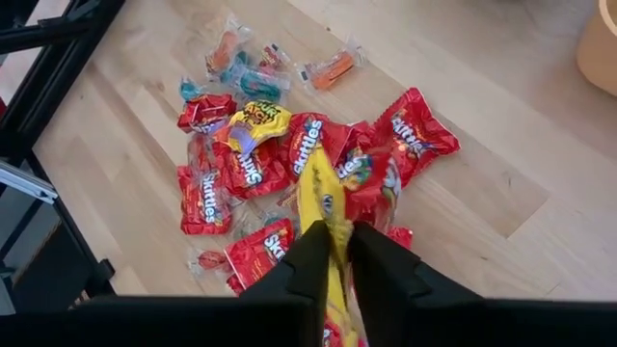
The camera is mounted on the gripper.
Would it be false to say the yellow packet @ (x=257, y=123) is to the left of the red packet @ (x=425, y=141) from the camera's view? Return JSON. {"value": "no"}
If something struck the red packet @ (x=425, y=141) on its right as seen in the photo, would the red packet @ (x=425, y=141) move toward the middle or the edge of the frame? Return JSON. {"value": "the middle"}
